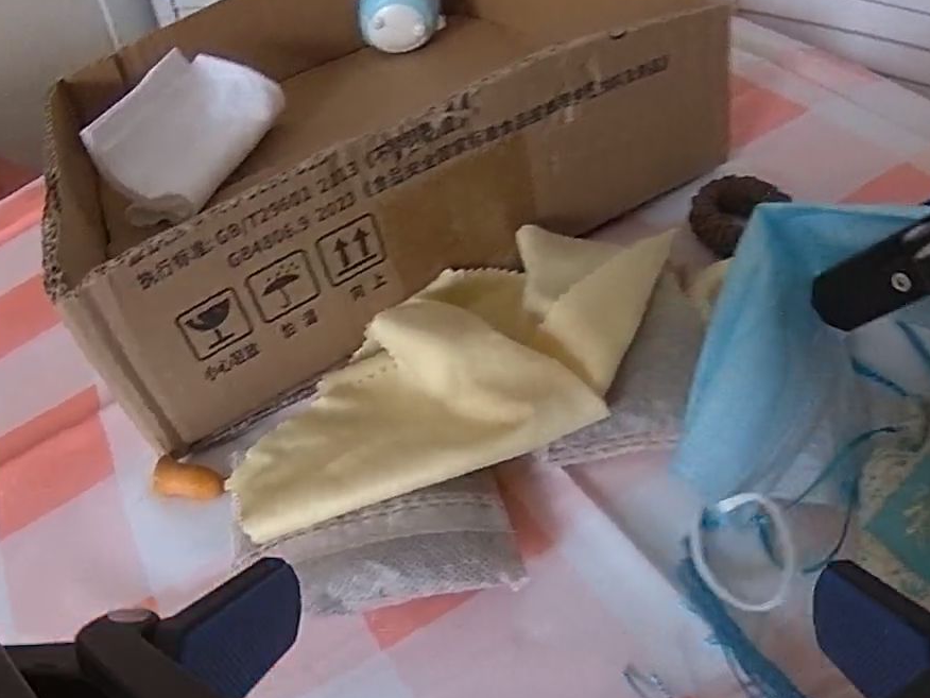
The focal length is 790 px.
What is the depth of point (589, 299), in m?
0.236
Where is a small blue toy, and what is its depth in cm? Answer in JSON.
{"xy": [397, 7], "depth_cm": 39.2}
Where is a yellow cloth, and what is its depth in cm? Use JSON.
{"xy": [486, 368], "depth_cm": 22.2}
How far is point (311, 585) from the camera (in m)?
0.197
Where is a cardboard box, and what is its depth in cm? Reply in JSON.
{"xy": [568, 94], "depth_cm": 25.3}
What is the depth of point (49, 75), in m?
0.824
